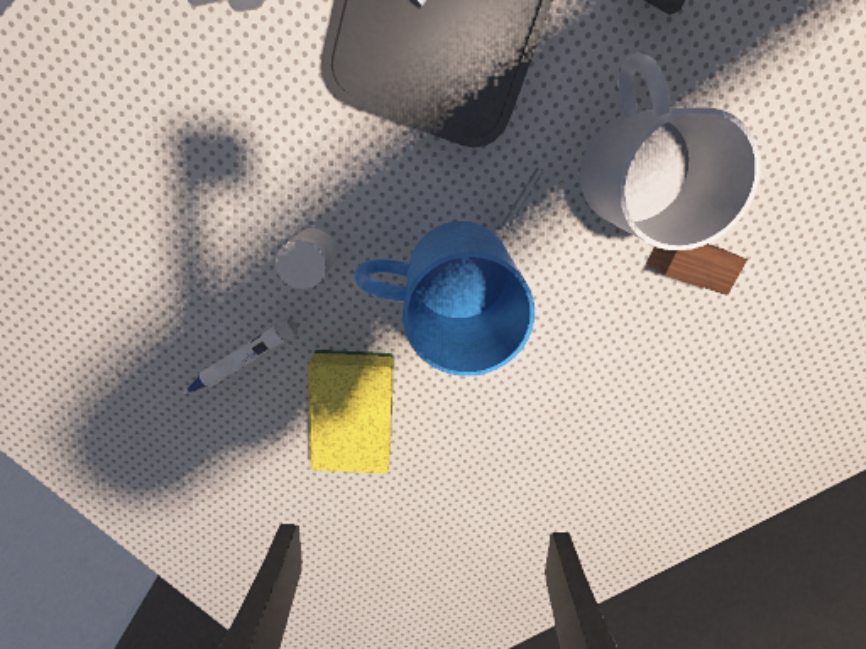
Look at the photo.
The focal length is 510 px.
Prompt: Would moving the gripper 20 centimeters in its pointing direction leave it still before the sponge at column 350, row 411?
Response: Yes.

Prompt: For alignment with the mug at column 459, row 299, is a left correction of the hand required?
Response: No.

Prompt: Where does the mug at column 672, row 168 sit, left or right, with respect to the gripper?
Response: Right, as far as I can tell.

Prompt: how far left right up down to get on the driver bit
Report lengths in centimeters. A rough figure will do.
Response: 7 centimeters to the right and 5 centimeters up, roughly.

